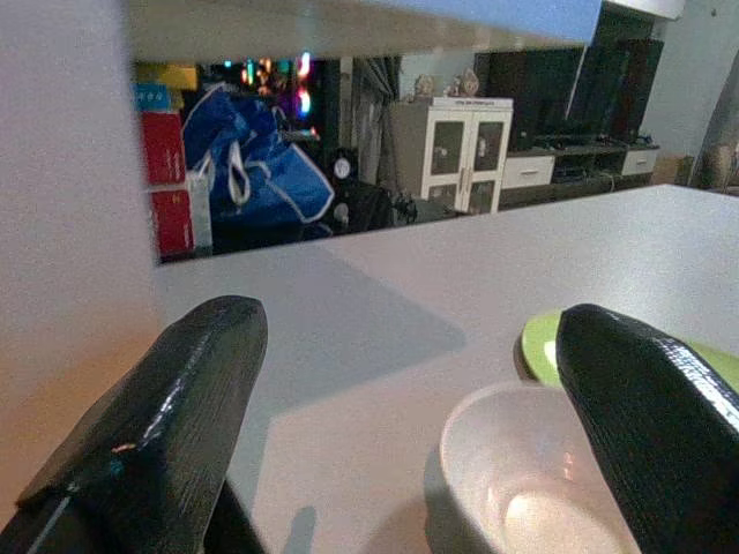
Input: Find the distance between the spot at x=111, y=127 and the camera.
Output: I'd estimate 121 millimeters.
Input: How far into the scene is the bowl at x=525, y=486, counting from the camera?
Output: It's about 316 millimeters away.
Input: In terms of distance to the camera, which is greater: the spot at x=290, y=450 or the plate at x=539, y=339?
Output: The plate at x=539, y=339 is further.
